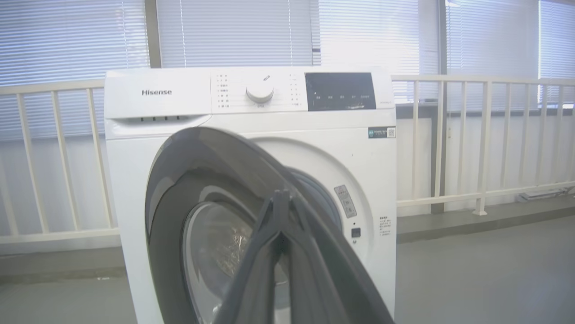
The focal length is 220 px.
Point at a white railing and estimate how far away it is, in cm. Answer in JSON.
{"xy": [52, 236], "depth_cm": 108.4}
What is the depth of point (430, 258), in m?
1.20
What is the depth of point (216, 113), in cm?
44.2
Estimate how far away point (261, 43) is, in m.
1.20
